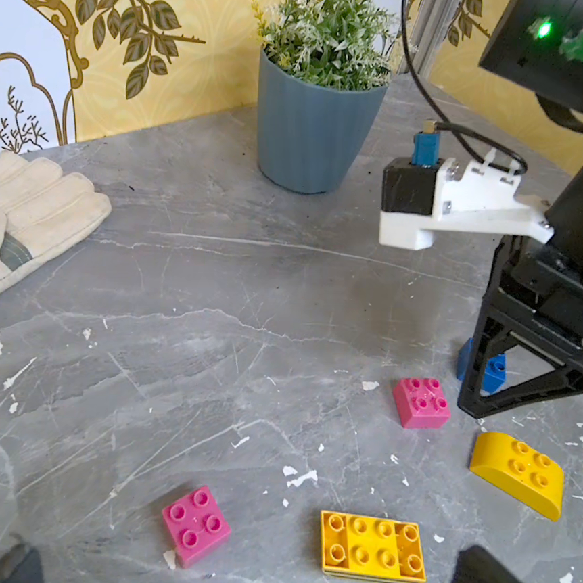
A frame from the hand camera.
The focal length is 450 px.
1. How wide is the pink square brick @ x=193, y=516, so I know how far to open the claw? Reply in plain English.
From the image, the width of the pink square brick @ x=193, y=516 is estimated at 0.031 m.
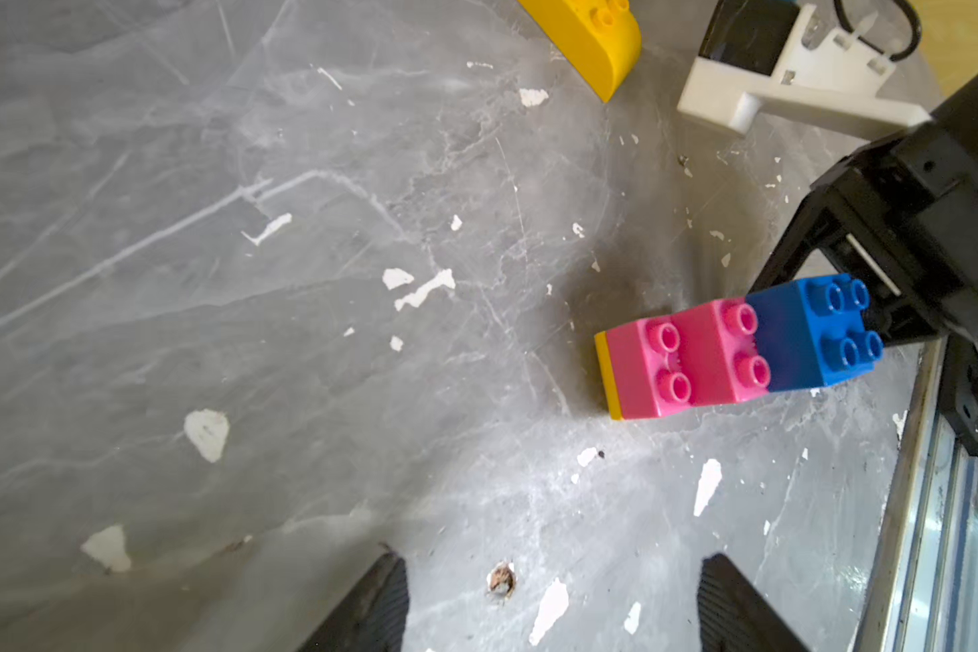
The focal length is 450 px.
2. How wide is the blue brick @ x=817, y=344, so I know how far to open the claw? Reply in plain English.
From the image, the width of the blue brick @ x=817, y=344 is estimated at 0.035 m.
